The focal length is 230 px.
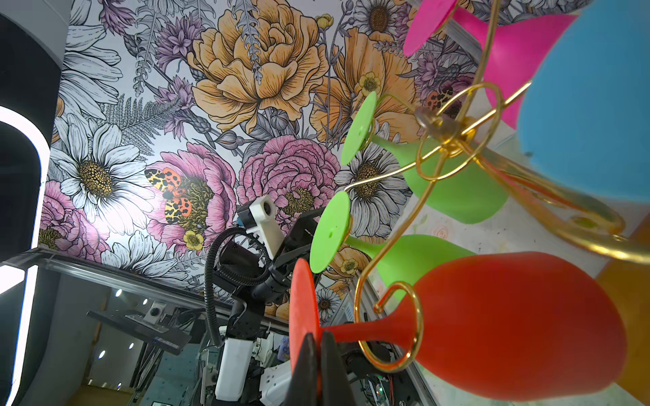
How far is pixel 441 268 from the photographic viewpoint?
5.58 inches

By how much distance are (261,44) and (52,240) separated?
778mm

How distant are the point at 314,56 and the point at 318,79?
0.171 feet

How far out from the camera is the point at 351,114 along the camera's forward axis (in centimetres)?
65.5

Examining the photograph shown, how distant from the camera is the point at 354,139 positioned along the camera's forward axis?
0.797 ft

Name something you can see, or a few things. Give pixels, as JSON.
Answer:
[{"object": "red wine glass", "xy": [510, 323]}]

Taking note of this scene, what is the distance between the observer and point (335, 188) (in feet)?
2.351

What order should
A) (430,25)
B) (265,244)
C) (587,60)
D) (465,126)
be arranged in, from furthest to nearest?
1. (265,244)
2. (430,25)
3. (465,126)
4. (587,60)

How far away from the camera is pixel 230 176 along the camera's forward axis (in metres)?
0.662

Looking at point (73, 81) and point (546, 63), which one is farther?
point (73, 81)

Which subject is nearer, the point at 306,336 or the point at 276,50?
the point at 306,336

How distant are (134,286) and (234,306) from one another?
1.675 feet

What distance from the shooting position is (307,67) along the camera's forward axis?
0.603 metres

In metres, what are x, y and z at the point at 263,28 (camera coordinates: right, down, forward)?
(-0.137, -0.433, 0.564)

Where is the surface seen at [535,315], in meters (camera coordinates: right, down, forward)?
(0.113, 0.049, 0.118)

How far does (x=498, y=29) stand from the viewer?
0.593ft

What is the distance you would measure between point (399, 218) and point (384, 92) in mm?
351

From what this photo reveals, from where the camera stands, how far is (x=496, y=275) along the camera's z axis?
0.130 m
